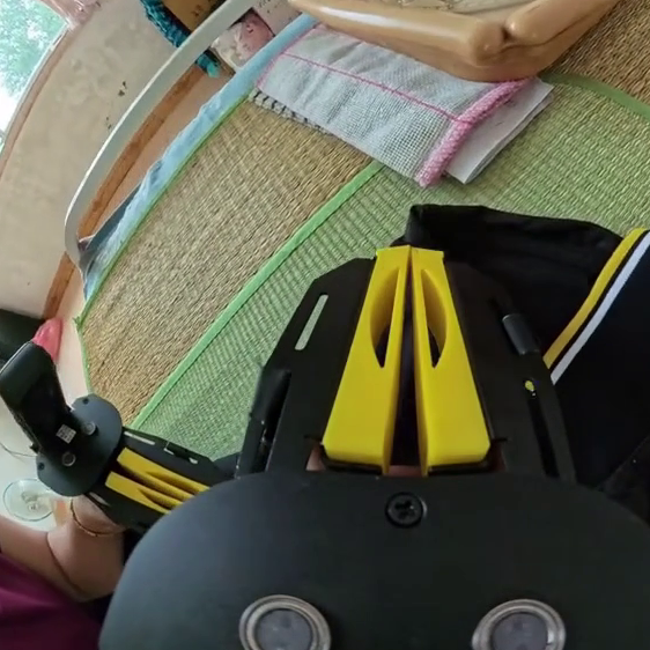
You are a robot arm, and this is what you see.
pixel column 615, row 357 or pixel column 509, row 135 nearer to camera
pixel column 615, row 357

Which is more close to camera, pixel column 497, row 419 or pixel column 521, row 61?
pixel column 497, row 419

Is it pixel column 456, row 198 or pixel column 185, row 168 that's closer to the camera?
pixel column 456, row 198

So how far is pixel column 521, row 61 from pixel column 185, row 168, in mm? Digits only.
429

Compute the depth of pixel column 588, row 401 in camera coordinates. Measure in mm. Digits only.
132

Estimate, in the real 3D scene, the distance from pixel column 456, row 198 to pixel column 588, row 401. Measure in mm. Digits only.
154

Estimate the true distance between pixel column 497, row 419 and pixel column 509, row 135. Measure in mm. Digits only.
200

